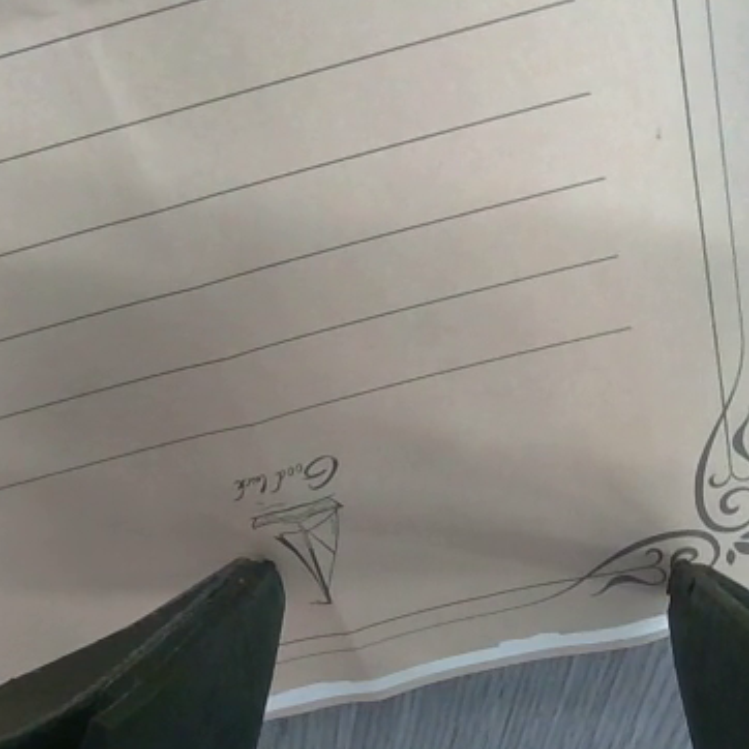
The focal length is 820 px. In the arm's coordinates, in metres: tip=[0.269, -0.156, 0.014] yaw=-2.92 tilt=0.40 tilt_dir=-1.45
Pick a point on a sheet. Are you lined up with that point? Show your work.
Sheet: at (398, 288)
Going straight down, the gripper lands at: (471, 565)
Gap right in the image ≈ -0.011 m
Gap up in the image ≈ 0.053 m
Image right, in the arm's axes = (cos(yaw), sin(yaw)) = (cos(-2.92), sin(-2.92)) = (-0.976, -0.220)
Image up, in the arm's axes = (-sin(yaw), cos(yaw)) = (0.220, -0.976)
Move = gap right × image right + gap up × image up = -0.011 × (-0.976, -0.220) + 0.053 × (0.220, -0.976) = (0.022, -0.049) m
New position = tip + move = (0.269, -0.156) + (0.022, -0.049) = (0.291, -0.205) m
Distance to move = √(0.022² + (-0.049)²) = 0.054 m
Lined up (within 0.02 m)? 0.054 ≥ 0.02, so no
